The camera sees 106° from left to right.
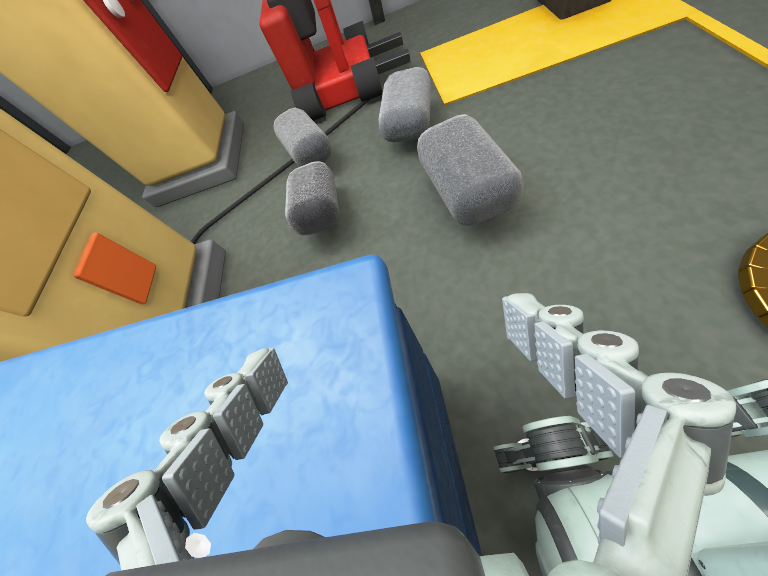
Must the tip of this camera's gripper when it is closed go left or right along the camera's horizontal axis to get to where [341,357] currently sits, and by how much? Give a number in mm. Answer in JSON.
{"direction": "left", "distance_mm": 52}

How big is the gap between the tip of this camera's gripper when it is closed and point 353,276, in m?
0.240

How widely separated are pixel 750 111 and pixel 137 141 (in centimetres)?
318.4

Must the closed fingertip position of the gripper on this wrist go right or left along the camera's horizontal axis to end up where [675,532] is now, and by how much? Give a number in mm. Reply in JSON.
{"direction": "right", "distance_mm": 46}

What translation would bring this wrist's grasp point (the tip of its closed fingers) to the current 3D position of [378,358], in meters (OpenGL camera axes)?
(-0.009, -0.051, -0.174)

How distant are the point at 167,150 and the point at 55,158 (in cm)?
94.8

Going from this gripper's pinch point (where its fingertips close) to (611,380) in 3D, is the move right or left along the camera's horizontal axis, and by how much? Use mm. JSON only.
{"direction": "right", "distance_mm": 56}

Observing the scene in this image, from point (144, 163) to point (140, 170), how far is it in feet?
0.246

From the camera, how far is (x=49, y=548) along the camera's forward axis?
1.052 ft

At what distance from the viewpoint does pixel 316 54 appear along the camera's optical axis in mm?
2227

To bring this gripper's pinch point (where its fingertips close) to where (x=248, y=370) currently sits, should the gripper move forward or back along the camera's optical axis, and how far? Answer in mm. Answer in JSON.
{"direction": "back", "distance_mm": 19}

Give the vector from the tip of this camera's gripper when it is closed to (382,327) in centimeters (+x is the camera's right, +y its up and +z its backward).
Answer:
(-0.5, -1.9, -19.1)

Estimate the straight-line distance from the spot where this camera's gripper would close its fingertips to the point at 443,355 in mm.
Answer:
1049

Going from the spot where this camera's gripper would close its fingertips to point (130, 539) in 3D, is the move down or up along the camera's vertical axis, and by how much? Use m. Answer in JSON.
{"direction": "down", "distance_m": 0.034}

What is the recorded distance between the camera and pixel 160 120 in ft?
5.569

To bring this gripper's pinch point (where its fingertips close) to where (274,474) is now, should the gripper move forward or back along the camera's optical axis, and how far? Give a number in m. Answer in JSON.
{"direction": "forward", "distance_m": 0.147}

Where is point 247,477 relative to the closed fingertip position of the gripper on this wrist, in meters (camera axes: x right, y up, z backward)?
(-0.145, -0.170, -0.153)

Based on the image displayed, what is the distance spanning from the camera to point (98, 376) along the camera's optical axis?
0.416 m

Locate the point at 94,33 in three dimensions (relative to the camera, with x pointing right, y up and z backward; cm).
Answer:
(-135.2, 118.9, -134.5)

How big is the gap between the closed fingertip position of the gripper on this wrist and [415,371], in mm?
259
